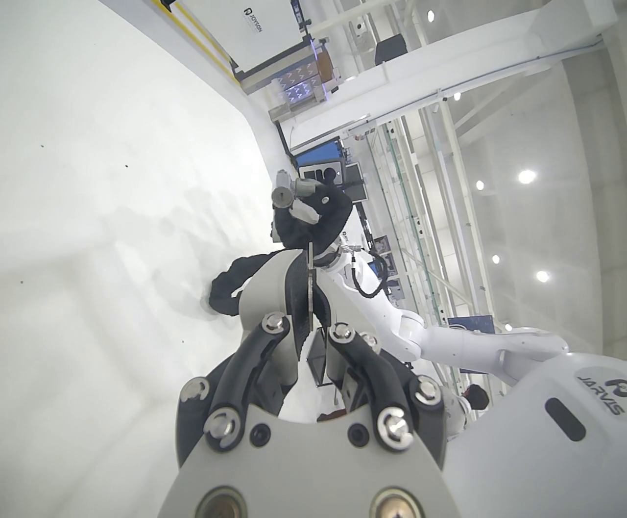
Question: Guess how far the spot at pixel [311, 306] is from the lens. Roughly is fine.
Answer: 12 centimeters or so.

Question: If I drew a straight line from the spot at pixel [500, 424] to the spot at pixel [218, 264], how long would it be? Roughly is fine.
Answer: About 48 centimeters.

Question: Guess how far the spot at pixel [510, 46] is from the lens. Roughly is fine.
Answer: 309 centimeters, roughly.

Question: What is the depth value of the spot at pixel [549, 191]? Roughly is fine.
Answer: 351 centimeters from the camera.

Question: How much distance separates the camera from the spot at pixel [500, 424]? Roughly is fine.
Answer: 32 centimeters.

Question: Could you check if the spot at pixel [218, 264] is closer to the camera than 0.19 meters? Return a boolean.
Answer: False

